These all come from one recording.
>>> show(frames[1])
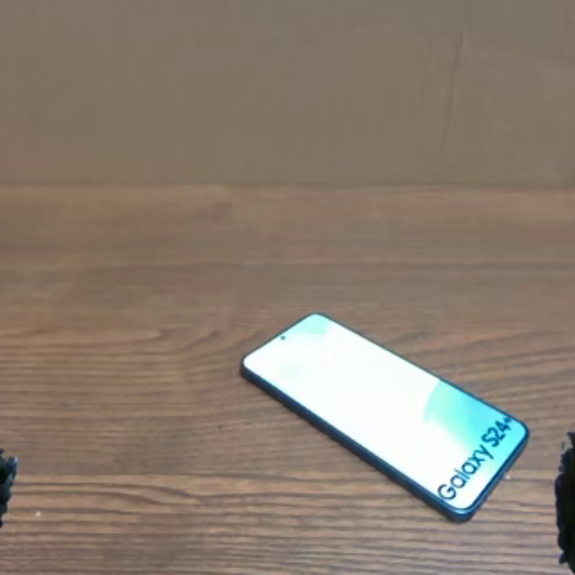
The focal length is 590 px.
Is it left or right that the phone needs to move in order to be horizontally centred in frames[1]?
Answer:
left
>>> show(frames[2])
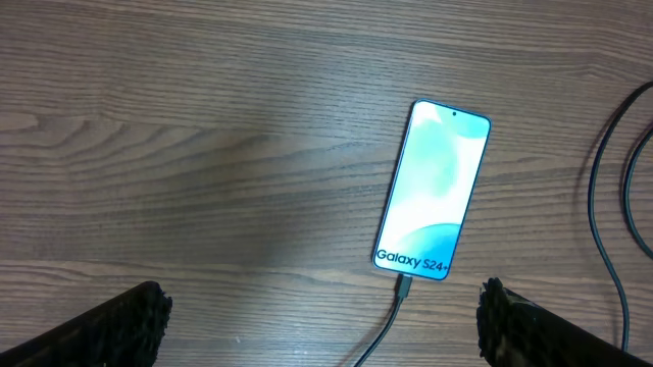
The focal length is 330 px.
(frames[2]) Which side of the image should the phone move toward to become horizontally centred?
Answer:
left
